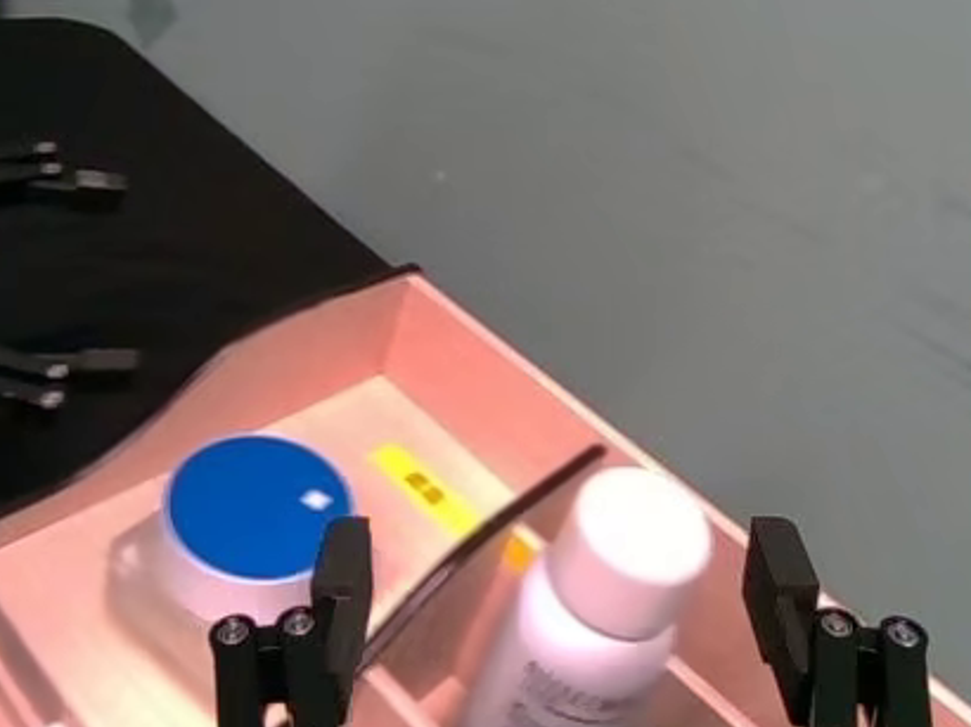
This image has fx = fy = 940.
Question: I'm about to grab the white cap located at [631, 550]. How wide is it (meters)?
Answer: 0.032 meters.

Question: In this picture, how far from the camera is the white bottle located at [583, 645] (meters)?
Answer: 0.227 meters.

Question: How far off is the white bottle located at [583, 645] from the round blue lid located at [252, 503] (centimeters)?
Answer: 10.0 centimeters.

